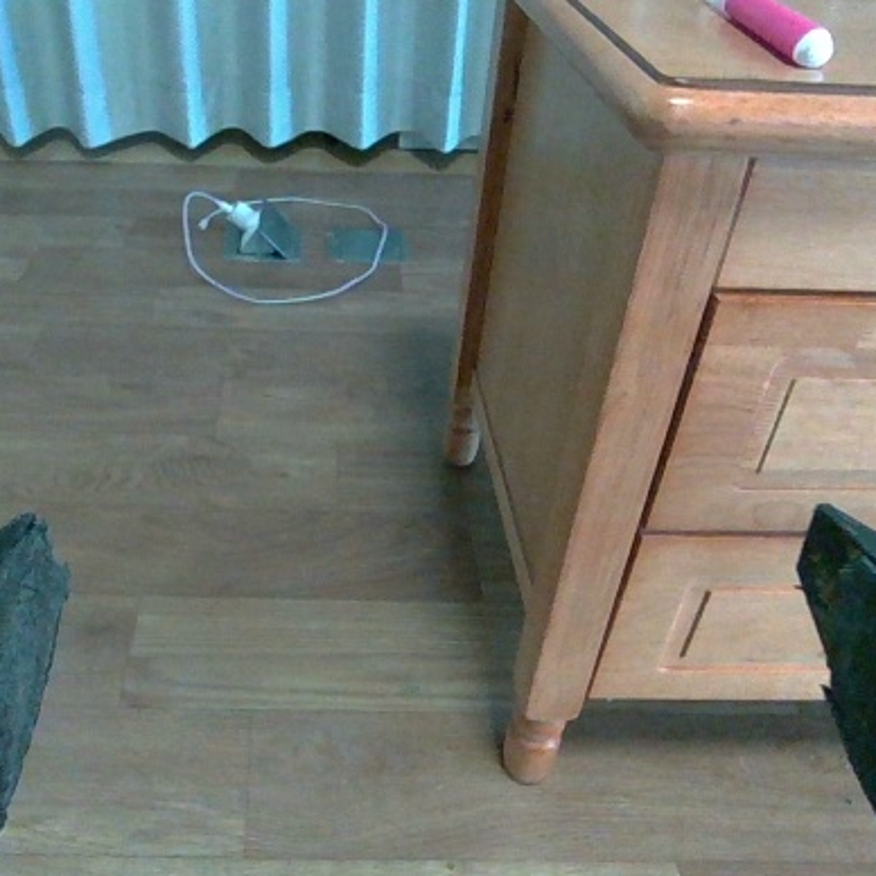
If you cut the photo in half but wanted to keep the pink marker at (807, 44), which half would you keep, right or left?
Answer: right
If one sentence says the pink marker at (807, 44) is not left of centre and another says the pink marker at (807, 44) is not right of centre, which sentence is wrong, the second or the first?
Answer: the second
